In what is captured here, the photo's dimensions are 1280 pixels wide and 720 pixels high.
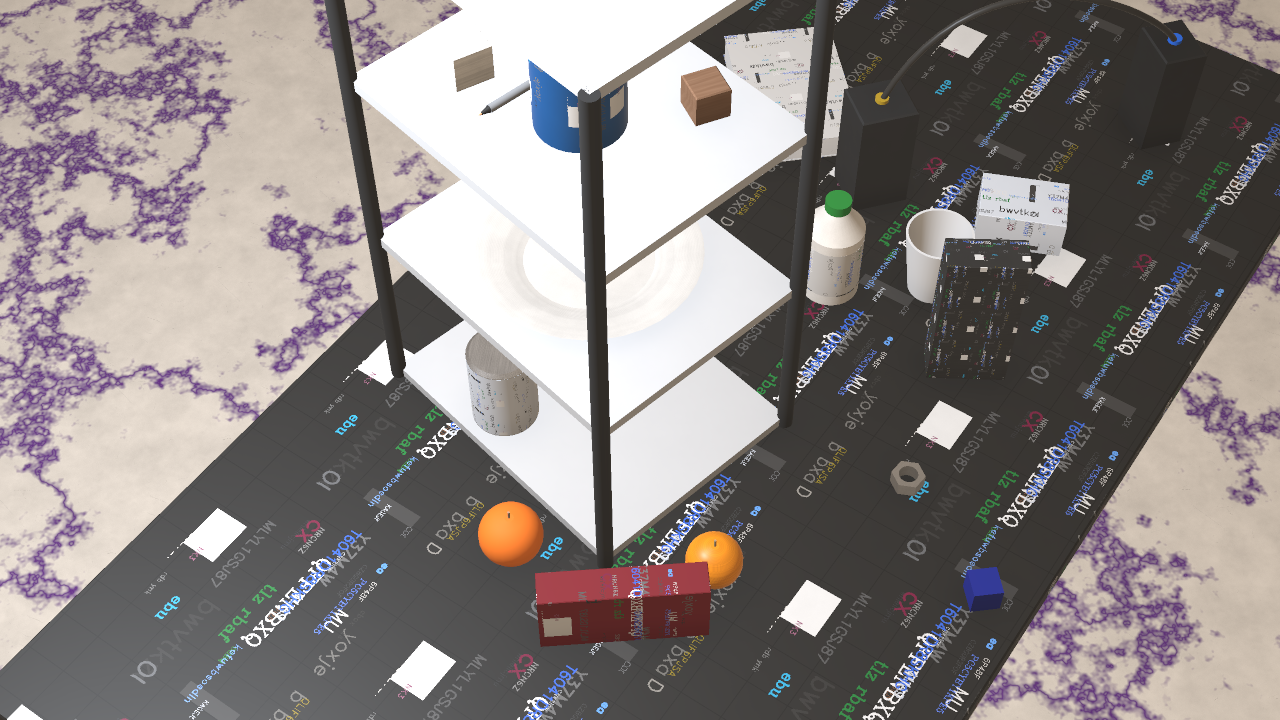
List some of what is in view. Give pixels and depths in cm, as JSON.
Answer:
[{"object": "cube", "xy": [983, 589], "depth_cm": 185.8}, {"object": "nut", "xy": [910, 471], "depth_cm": 197.6}]

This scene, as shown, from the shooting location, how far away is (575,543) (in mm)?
1930

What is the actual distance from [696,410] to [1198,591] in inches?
43.35

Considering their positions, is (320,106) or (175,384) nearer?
(175,384)

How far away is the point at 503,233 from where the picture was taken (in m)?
1.874

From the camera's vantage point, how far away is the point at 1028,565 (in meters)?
1.912

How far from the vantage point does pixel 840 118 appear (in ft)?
7.468

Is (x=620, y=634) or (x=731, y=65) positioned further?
(x=731, y=65)

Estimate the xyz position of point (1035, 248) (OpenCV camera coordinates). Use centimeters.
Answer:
(47.2, -13.3, 217.4)

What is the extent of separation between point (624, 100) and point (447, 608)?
0.580m

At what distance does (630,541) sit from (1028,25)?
3.181 ft

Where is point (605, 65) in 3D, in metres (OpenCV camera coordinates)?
(-0.027, -0.227, 1.404)

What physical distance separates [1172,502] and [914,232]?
0.969m

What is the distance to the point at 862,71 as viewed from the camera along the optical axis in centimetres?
237.6

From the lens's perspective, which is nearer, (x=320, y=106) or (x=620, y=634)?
(x=620, y=634)

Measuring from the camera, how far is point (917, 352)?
2.088 meters

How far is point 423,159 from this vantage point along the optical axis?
130.20 inches

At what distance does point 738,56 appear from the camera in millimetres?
2347
